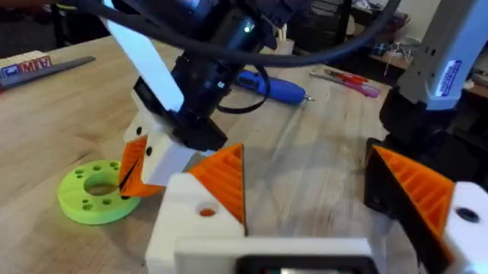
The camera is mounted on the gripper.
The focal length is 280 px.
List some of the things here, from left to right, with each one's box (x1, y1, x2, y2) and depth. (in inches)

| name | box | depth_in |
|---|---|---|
| gray knife | [0, 56, 96, 90] | 18.8 |
| blue electric screwdriver | [236, 70, 314, 105] | 23.8 |
| white cup | [275, 39, 294, 55] | 31.5 |

